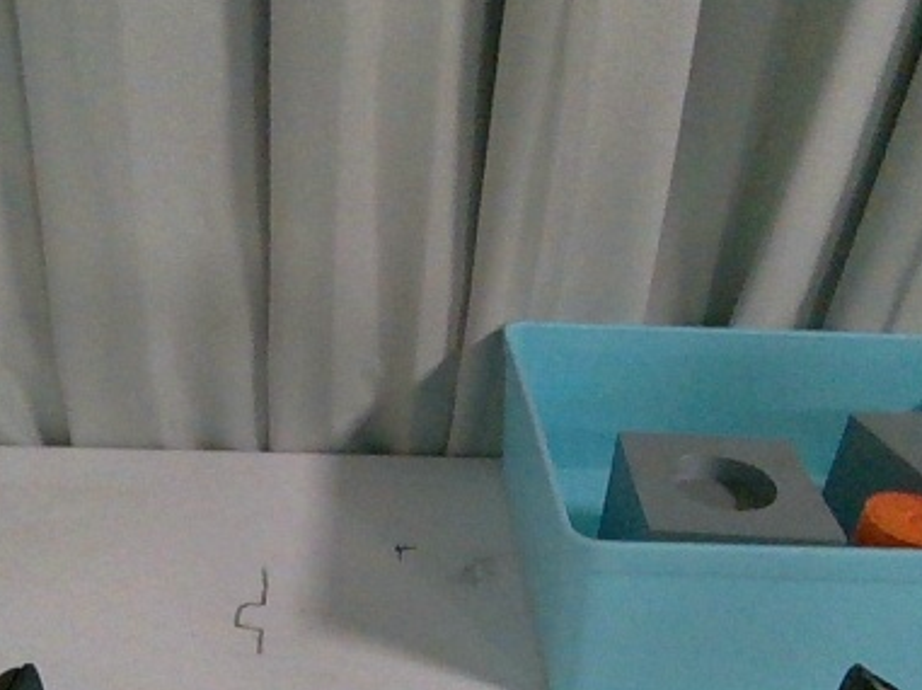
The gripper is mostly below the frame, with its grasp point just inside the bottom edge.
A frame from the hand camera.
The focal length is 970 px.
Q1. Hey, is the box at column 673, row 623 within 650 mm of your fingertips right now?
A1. yes

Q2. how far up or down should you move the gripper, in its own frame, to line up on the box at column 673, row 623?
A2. down by 199 mm

